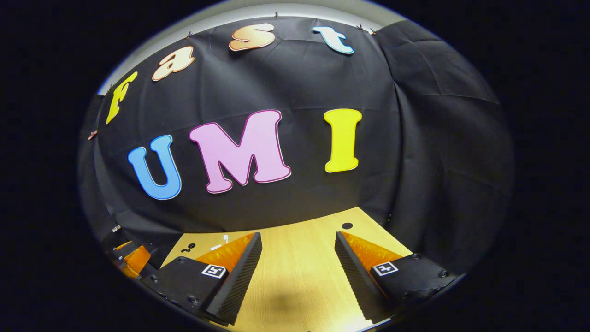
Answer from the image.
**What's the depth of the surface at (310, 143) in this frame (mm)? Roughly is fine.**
~568 mm

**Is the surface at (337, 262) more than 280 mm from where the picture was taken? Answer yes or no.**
yes

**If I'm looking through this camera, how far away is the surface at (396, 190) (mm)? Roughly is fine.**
~738 mm

